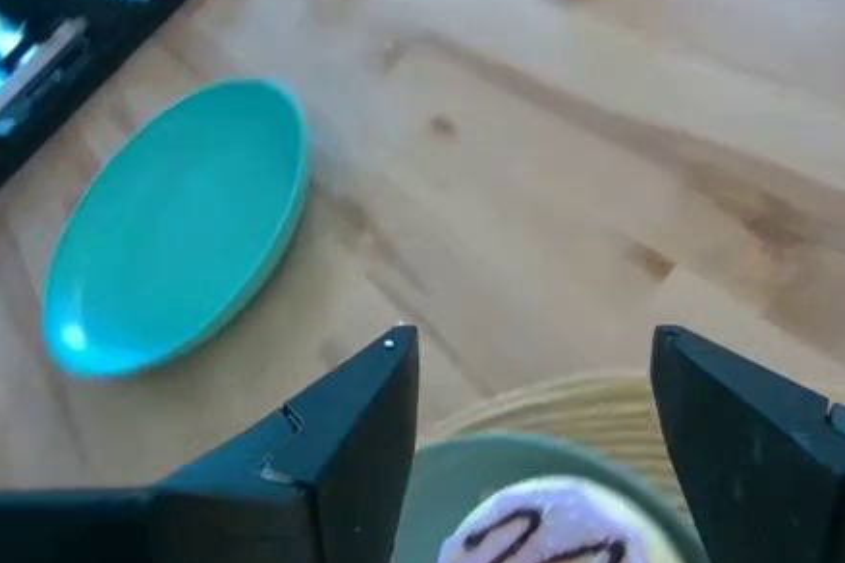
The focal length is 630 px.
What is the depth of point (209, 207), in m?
0.388
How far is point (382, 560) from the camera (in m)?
0.082
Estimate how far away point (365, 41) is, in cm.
41.0
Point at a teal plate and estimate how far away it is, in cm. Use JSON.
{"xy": [186, 218], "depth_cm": 39.2}
